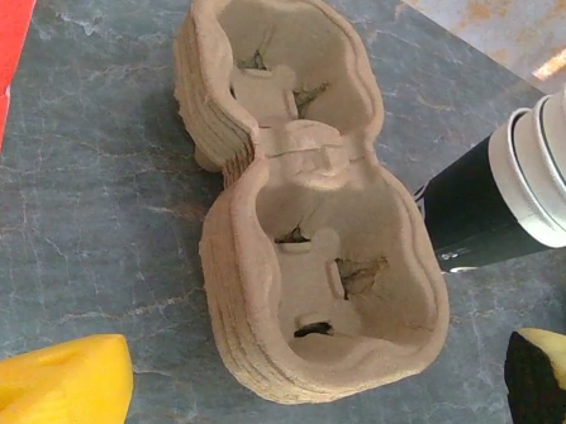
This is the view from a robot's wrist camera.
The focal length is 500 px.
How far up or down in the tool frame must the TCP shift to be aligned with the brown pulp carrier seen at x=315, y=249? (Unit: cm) 8 down
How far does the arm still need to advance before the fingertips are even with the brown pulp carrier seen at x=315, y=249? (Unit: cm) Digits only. 15
